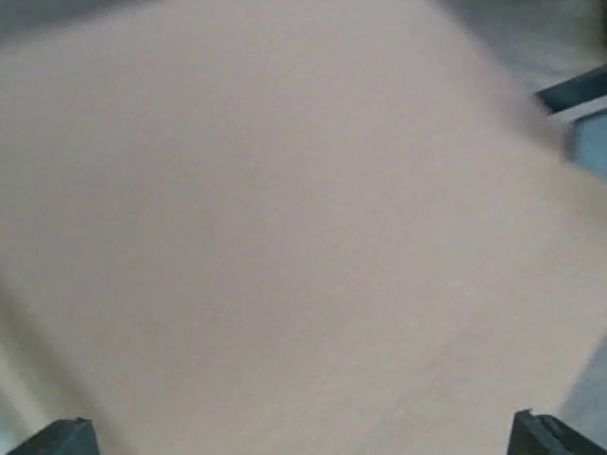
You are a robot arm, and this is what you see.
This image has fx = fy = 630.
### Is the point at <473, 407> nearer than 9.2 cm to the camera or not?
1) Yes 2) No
2) No

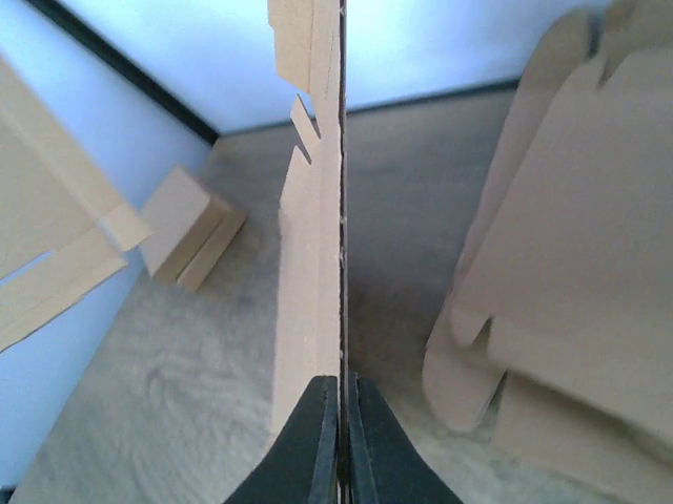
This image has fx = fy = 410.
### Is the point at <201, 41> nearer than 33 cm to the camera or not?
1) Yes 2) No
2) No

